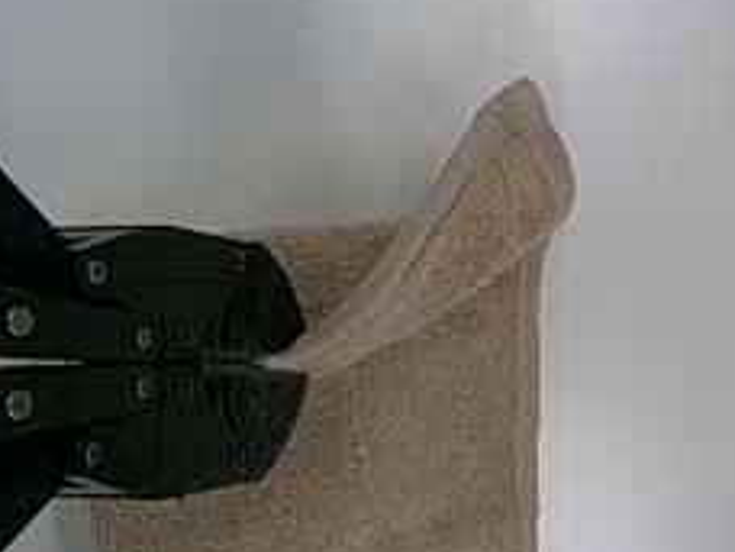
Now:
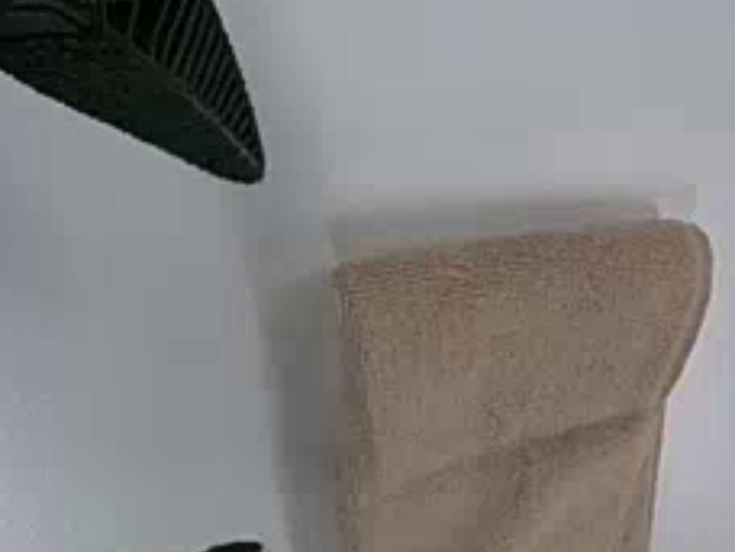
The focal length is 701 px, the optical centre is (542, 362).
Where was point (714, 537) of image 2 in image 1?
out of view
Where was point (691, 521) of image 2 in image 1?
out of view
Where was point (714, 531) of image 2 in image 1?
out of view
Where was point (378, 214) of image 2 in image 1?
out of view
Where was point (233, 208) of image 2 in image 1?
out of view
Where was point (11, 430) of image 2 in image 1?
out of view
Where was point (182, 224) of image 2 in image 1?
out of view
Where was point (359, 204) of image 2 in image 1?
out of view
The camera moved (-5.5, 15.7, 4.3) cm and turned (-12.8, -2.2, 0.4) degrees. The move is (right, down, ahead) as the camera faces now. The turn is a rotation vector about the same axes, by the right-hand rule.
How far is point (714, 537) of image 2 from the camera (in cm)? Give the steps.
In image 1: out of view, so can't triangulate
Estimated depth ≈ 47.6 cm
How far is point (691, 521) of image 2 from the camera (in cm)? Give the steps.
In image 1: out of view, so can't triangulate
Estimated depth ≈ 45.1 cm
